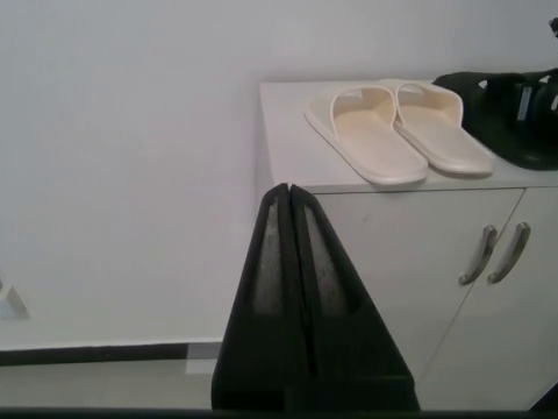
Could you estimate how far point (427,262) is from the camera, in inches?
14.3 in.
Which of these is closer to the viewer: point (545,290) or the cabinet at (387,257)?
The cabinet at (387,257).
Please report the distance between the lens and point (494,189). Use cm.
32.1 cm.
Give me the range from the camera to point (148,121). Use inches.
19.0 in.
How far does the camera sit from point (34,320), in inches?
26.9 in.
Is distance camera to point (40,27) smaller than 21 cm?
No.
